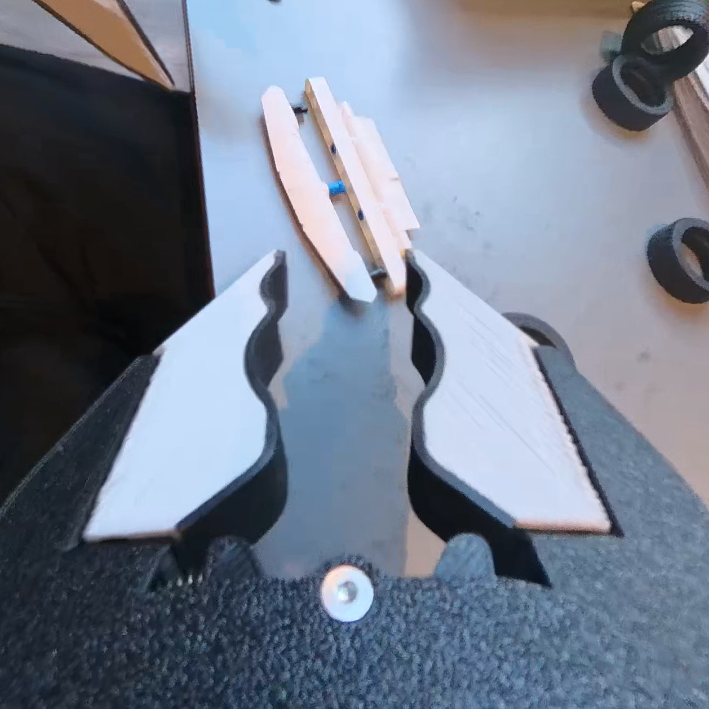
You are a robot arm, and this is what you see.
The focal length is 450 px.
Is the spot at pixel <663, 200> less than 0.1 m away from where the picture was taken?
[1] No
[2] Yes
[1]
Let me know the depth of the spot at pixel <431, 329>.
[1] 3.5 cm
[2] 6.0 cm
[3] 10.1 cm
[3]
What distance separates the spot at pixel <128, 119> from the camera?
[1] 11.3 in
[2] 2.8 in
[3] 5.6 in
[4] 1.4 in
[1]
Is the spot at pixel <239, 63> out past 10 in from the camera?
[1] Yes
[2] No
[2]
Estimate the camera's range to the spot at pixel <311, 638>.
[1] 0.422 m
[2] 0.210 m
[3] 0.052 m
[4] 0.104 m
[3]
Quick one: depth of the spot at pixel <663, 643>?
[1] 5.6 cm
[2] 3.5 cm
[1]
